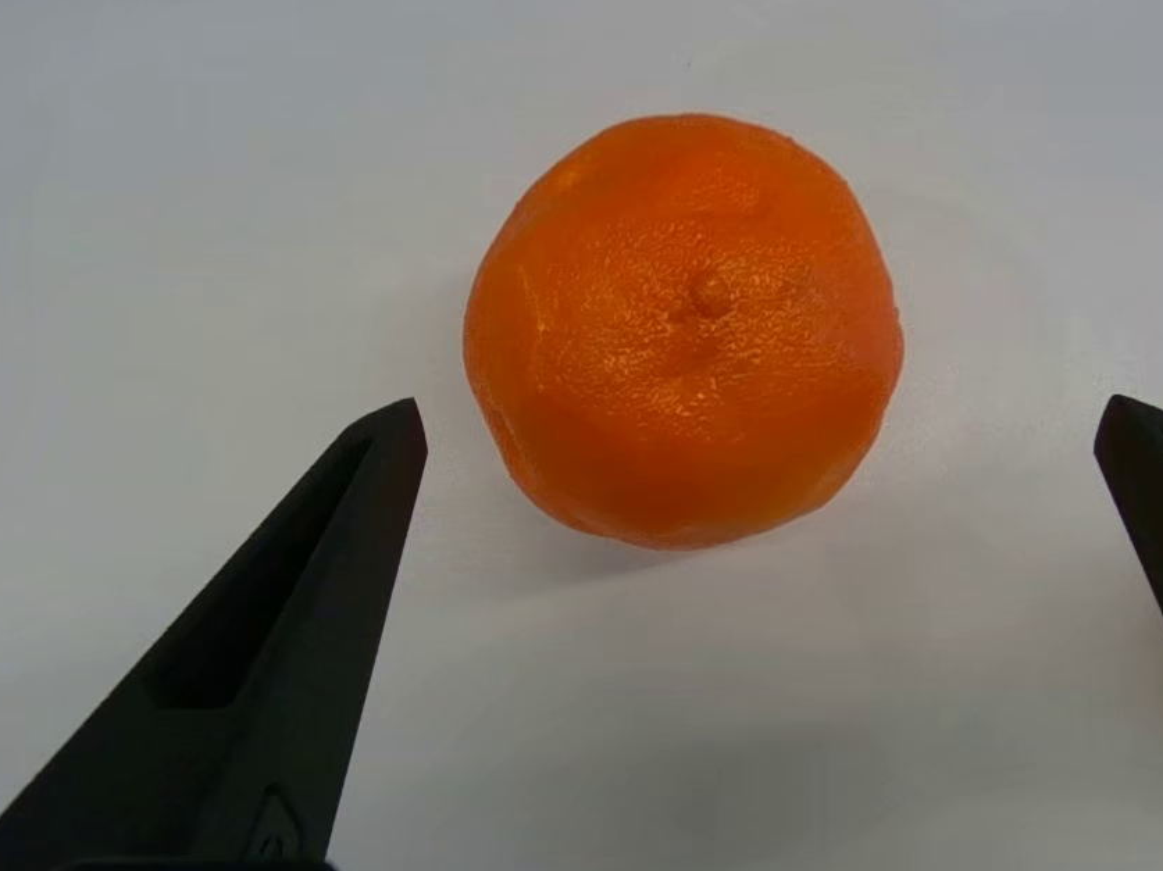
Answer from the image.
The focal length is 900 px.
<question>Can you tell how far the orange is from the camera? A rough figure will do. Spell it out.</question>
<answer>Five inches</answer>
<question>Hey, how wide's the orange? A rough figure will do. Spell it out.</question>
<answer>Three inches</answer>
